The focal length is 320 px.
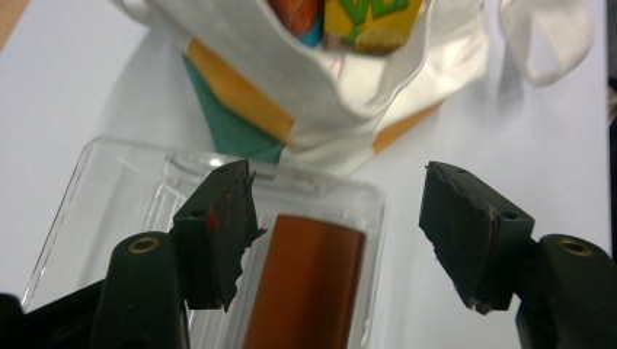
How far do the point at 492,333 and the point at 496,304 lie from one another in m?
0.163

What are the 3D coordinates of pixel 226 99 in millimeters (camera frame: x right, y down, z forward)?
(-53, -49, 204)

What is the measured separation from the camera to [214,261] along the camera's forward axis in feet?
0.238

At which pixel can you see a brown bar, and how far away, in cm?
(306,284), 15.6 cm

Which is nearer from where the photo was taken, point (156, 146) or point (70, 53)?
point (156, 146)

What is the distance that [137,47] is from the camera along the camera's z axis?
0.889 ft

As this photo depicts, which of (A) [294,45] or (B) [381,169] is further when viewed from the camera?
(B) [381,169]

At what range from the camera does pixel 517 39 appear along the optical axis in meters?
0.250

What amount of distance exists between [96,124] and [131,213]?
0.270 feet

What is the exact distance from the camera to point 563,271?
6.0 centimetres

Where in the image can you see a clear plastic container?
[109, 167]

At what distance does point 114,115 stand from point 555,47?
319mm

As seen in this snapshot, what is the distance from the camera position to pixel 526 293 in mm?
69

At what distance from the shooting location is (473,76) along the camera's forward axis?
0.626ft

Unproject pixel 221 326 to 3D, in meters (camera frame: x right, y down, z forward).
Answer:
(-0.057, 0.101, 0.209)

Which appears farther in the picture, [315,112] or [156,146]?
[156,146]

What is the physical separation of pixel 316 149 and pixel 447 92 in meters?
0.086

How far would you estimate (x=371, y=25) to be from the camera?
0.225 metres

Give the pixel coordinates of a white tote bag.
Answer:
[349, 102]

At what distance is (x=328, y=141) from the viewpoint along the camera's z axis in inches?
7.96
